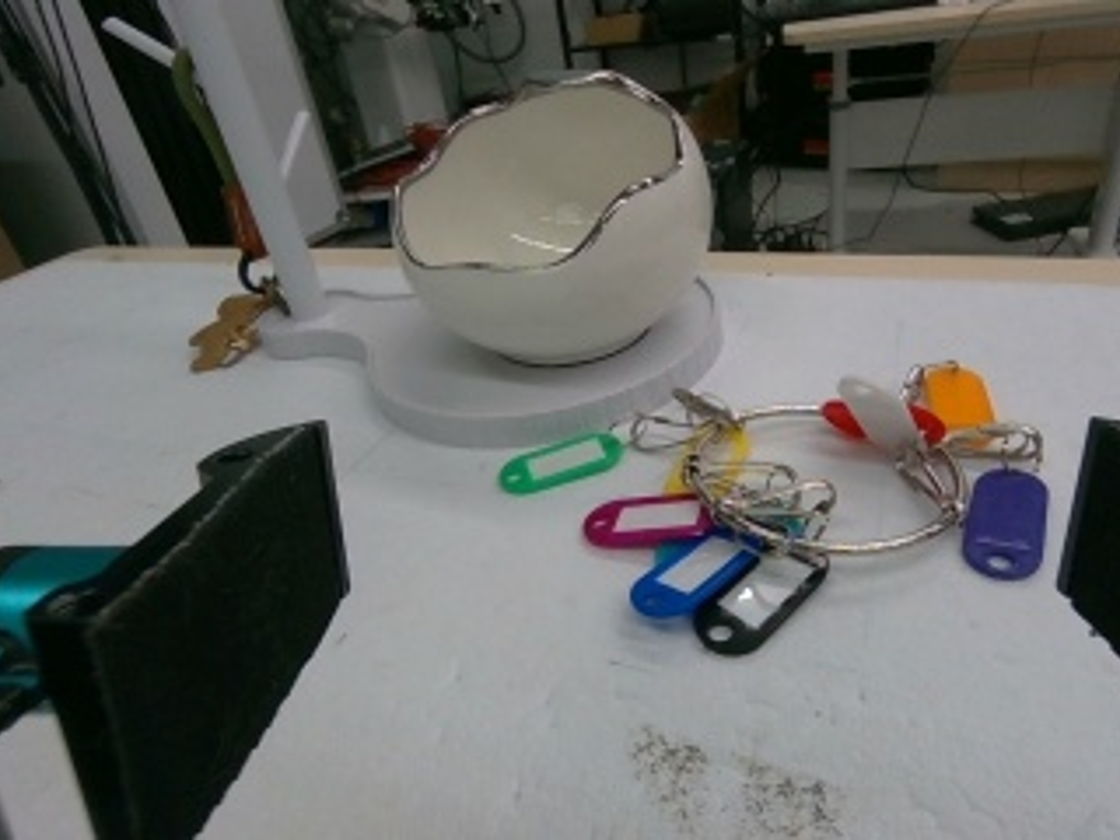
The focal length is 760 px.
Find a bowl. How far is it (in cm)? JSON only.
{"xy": [554, 201], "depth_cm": 36.6}
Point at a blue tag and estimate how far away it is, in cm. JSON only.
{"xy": [1009, 498], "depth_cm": 23.4}
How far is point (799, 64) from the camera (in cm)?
250.0
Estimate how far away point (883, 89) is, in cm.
207.4
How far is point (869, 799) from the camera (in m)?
0.17
